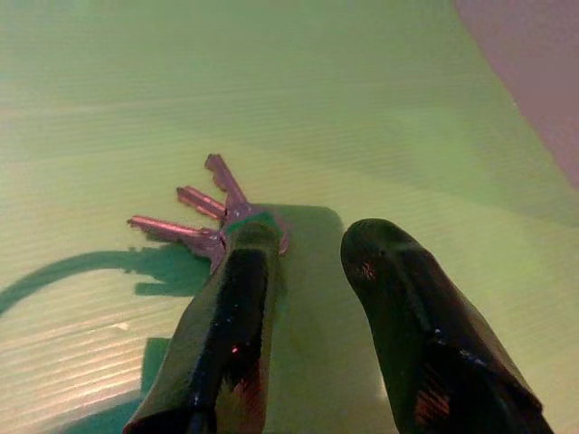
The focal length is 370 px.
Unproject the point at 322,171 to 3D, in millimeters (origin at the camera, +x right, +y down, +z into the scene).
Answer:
(14, -18, 152)

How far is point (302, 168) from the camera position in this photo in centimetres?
15.0

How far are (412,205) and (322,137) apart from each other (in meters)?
0.049

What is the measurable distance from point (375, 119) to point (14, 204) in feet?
0.486

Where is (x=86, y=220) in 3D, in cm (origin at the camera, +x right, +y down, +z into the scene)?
(-6.7, 0.2, 12.0)

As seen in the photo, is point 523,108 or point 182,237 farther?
point 523,108

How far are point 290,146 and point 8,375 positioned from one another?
11.9 centimetres

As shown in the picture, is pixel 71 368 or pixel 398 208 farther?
pixel 398 208

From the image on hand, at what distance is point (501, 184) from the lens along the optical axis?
0.173 m

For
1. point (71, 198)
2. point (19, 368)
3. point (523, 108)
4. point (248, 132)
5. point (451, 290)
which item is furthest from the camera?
point (523, 108)

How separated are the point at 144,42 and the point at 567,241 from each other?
211 millimetres

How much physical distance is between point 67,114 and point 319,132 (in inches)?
3.95

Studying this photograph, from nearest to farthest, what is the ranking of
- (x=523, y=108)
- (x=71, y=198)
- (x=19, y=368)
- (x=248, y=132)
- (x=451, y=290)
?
1. (x=451, y=290)
2. (x=19, y=368)
3. (x=71, y=198)
4. (x=248, y=132)
5. (x=523, y=108)

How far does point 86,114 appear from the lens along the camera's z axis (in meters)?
0.138

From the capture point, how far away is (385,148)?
6.54 inches

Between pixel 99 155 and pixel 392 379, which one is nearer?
pixel 392 379

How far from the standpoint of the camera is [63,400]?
0.099 metres

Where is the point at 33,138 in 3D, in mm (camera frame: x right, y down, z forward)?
(-91, -28, 129)

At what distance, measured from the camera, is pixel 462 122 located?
0.616 ft

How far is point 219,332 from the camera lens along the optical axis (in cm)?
6.1

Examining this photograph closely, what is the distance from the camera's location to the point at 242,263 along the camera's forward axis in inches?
2.98

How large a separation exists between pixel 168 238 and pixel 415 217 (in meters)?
0.099

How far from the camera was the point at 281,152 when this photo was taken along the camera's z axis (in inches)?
5.94
